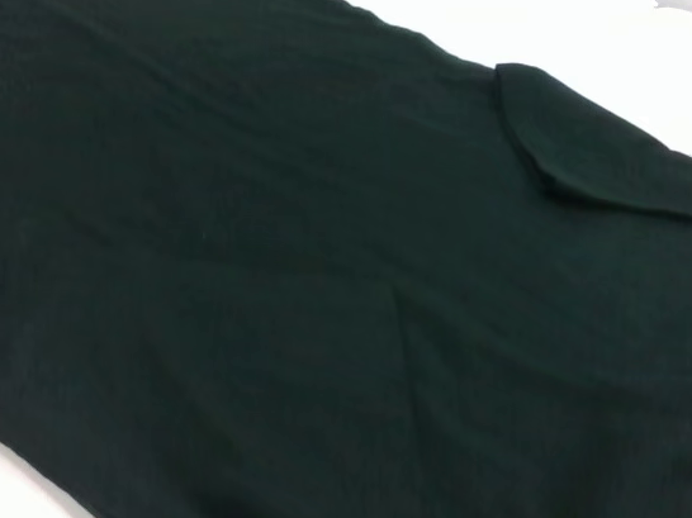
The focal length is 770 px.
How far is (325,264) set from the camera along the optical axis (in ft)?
1.23

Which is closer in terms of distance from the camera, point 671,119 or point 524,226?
point 524,226

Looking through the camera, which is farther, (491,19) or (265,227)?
(491,19)

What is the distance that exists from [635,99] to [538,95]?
0.10 meters

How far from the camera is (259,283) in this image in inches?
13.94

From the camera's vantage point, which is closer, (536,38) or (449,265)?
(449,265)

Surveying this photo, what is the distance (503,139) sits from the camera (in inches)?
20.18

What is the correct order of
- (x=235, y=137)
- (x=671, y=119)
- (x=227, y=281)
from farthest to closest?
(x=671, y=119) > (x=235, y=137) > (x=227, y=281)

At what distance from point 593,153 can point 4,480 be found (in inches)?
15.94

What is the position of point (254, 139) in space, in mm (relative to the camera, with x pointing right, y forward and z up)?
(-55, 461, 72)

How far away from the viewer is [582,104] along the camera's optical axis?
0.56 m

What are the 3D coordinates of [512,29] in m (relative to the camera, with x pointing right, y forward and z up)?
(0.151, 0.715, 0.209)

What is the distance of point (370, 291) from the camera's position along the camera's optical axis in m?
0.36

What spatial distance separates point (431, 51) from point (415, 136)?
0.15m

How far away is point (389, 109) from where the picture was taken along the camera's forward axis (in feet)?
1.72

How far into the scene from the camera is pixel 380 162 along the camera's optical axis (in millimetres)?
465

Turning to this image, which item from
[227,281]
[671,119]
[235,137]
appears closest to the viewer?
[227,281]

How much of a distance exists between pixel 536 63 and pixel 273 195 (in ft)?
1.09

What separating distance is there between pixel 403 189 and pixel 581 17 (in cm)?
43.9

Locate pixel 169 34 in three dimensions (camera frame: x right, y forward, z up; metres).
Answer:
(-0.130, 0.568, 0.165)

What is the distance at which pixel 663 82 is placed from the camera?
2.163ft

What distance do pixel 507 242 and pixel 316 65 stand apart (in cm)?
22.7

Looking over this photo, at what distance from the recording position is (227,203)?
1.327 feet
